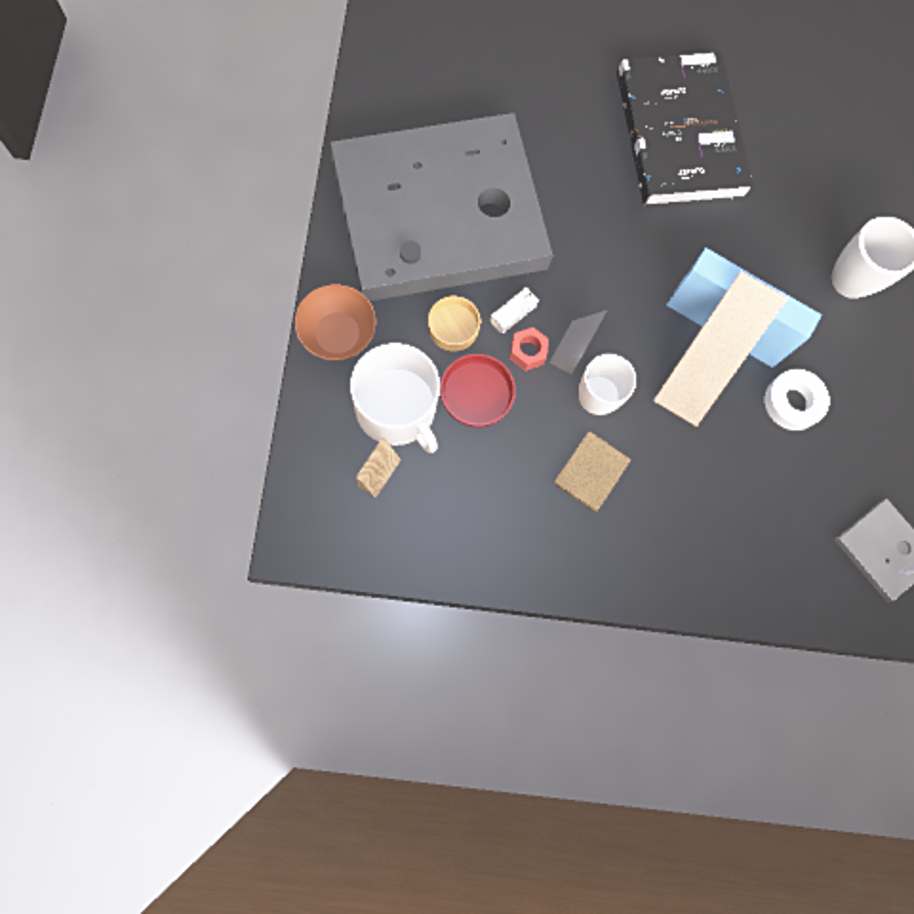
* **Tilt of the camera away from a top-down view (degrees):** 15
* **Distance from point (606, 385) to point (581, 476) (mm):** 113
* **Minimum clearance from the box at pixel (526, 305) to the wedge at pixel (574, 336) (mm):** 44
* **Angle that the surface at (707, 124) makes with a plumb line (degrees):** 90
